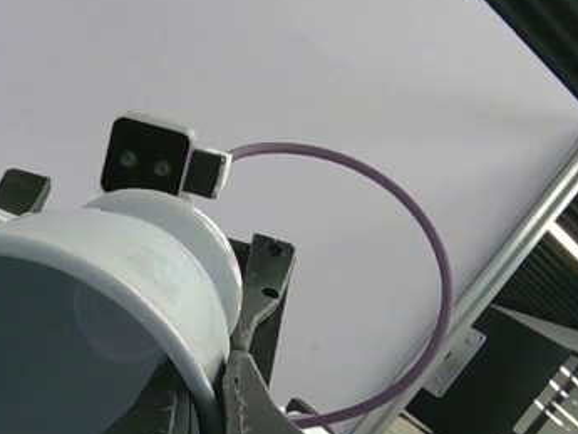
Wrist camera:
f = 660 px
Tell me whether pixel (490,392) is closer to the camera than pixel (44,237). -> No
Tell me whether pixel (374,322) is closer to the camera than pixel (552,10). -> Yes
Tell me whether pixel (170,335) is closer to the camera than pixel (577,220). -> Yes
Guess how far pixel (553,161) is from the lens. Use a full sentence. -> The range from the camera to pixel (553,161) is 923 mm.
